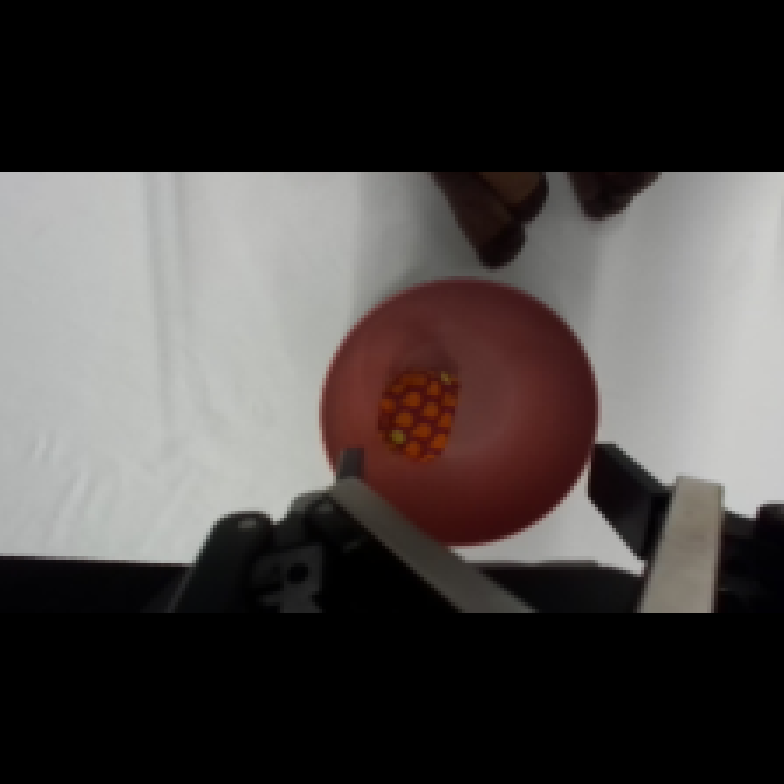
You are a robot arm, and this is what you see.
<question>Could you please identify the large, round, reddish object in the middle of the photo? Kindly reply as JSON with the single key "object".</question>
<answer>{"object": "bowl"}</answer>
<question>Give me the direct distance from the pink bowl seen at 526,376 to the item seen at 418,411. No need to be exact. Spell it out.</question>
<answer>Eight centimetres</answer>
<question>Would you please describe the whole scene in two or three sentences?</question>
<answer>A reddish bowl sits on a white surface, with a small orange and dark red patterned item inside it. Dark gripper fingers with metallic parts reach in from the bottom on either side of the bowl. Some dark brown objects are partly visible at the top edge of the view.</answer>
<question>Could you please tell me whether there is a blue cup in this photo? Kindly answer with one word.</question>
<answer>No</answer>
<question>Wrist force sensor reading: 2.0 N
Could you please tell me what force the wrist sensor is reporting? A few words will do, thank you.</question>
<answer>It reads 2.0 N.</answer>
